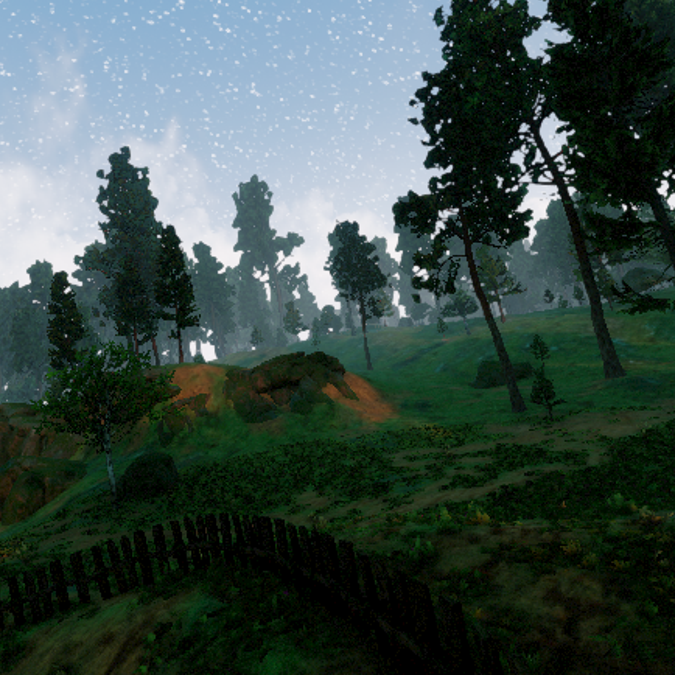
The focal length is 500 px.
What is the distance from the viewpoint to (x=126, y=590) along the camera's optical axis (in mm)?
12548

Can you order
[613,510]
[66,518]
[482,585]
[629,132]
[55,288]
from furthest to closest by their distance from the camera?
[55,288] → [629,132] → [66,518] → [613,510] → [482,585]

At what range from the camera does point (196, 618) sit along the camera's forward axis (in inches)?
332

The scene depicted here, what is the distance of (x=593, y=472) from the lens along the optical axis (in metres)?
19.9

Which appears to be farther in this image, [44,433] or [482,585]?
[44,433]

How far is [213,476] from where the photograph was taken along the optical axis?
33793 millimetres

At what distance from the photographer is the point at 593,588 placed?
6.84 metres

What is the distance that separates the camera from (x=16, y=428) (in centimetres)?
5157

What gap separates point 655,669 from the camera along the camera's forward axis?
17.0 feet

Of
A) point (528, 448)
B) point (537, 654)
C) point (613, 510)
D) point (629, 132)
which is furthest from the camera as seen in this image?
point (629, 132)

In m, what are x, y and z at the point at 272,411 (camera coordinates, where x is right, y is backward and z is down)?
(-6.10, -45.67, 6.73)

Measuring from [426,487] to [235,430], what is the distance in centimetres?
2384

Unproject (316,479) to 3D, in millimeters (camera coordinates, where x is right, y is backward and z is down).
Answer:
(-1376, -29987, 8431)

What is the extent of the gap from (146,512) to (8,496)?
1734 cm

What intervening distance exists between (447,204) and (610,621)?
39554 millimetres

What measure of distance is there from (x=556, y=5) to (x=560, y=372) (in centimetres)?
3220

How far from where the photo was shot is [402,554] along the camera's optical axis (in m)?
8.91

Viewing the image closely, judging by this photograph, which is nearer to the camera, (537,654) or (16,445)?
(537,654)

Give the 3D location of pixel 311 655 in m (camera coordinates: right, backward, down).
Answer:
(-0.36, -6.56, 4.07)

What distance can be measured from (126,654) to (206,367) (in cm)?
4364

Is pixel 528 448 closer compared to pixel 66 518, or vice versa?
pixel 528 448

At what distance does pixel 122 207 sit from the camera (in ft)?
249

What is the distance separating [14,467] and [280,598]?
4272 centimetres
